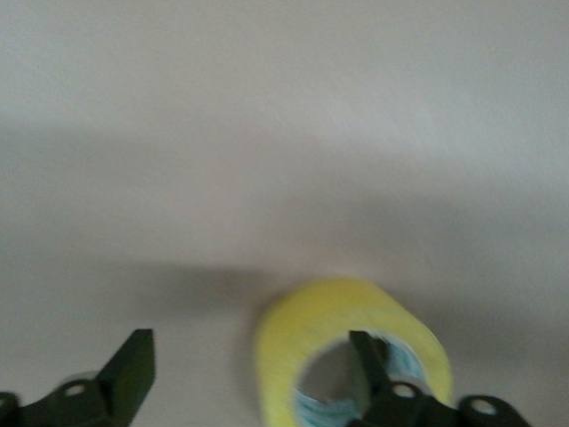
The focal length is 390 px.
How close are the fingertips to the tape near (310, 322), distance-wise?
A: 3.9 inches B: 1.9 inches C: 0.9 inches D: 0.5 inches
Answer: B
